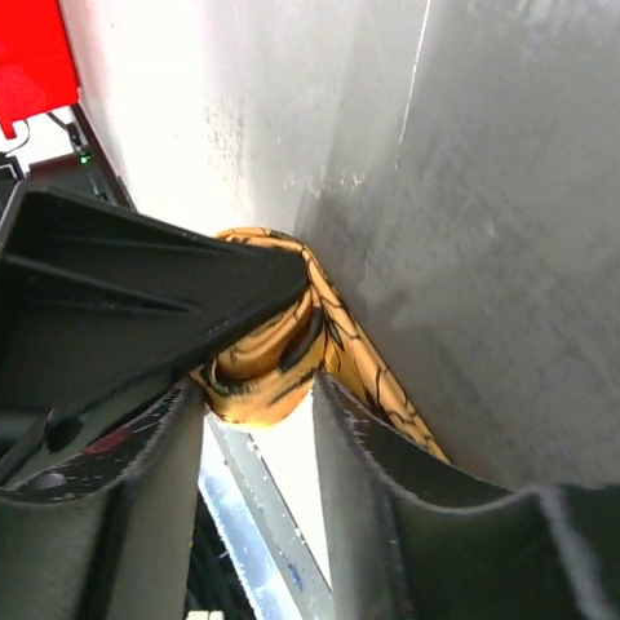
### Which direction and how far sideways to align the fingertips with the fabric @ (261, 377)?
right: 0.1 centimetres

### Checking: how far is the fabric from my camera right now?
about 14.4 centimetres

